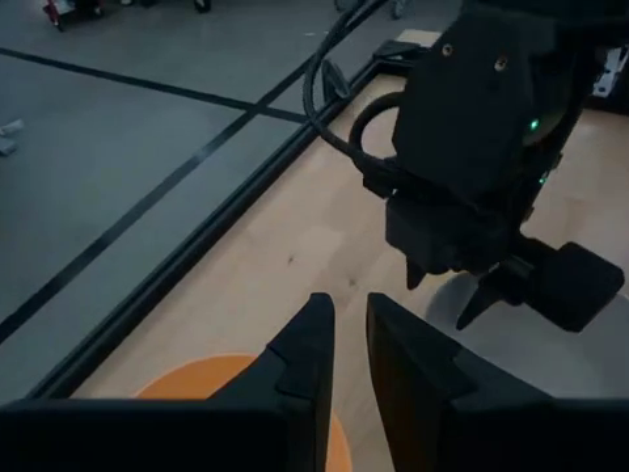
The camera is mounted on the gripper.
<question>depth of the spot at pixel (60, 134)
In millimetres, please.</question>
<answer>The spot at pixel (60, 134) sits about 2159 mm away.</answer>
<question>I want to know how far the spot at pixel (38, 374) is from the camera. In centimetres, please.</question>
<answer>I'd estimate 121.7 cm.</answer>
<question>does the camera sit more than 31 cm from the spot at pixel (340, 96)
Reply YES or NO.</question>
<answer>YES</answer>
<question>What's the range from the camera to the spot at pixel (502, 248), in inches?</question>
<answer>About 9.6 in from the camera.</answer>
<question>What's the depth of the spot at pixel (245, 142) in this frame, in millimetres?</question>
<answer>I'd estimate 1938 mm.</answer>
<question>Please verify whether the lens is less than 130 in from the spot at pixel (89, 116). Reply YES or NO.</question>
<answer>YES</answer>
